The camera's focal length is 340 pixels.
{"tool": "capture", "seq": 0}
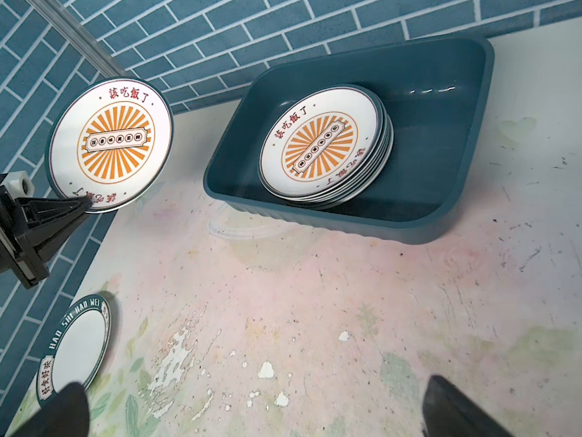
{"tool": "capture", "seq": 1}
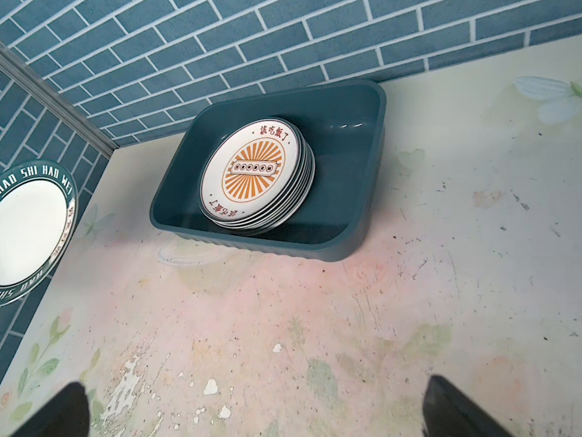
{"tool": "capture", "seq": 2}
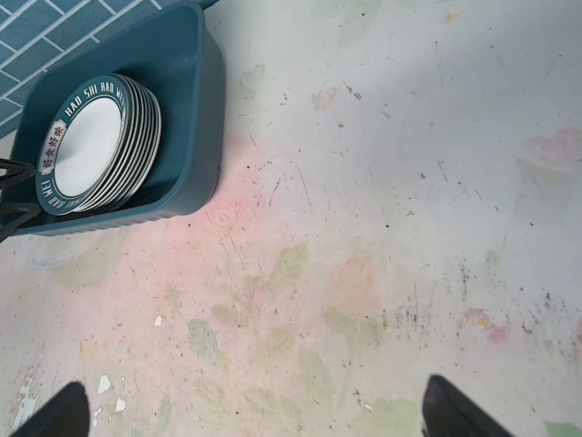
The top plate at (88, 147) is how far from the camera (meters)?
0.419
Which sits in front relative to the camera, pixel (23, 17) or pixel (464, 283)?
pixel (464, 283)
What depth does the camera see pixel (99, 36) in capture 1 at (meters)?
0.594
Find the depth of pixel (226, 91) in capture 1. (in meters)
0.665
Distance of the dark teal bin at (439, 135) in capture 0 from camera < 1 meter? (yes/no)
Yes
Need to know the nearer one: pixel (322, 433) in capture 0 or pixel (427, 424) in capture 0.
pixel (427, 424) in capture 0
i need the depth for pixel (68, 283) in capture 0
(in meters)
0.698
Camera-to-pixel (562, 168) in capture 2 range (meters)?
0.272
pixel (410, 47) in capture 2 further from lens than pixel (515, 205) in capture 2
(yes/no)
Yes
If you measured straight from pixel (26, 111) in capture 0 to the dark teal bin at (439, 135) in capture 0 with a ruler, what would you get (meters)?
0.739
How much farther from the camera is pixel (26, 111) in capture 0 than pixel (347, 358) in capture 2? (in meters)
0.320
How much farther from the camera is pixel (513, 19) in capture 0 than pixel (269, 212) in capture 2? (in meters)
0.132
